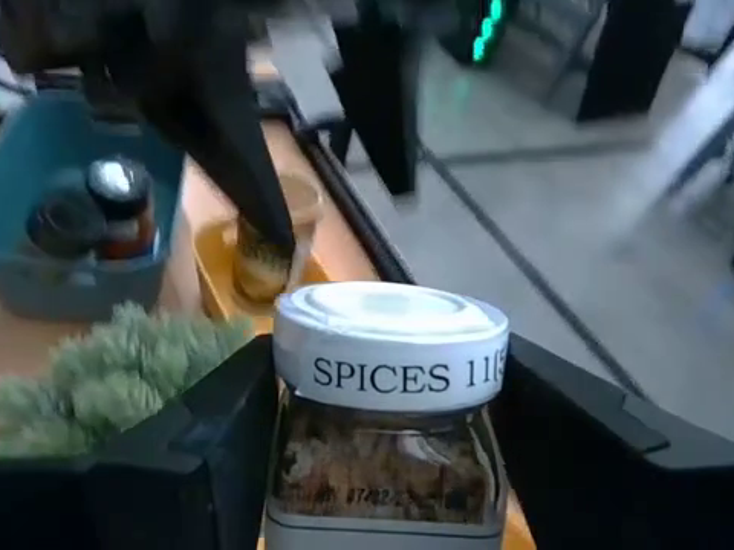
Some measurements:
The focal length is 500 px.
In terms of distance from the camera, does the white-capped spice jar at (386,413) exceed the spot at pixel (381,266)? no
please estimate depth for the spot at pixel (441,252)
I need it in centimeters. 188.3 centimeters
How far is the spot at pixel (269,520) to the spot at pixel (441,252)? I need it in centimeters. 182.7 centimeters
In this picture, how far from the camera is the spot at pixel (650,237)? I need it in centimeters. 240.0 centimeters
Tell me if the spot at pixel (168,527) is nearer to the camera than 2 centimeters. no
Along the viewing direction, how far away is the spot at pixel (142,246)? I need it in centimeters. 34.5 centimeters
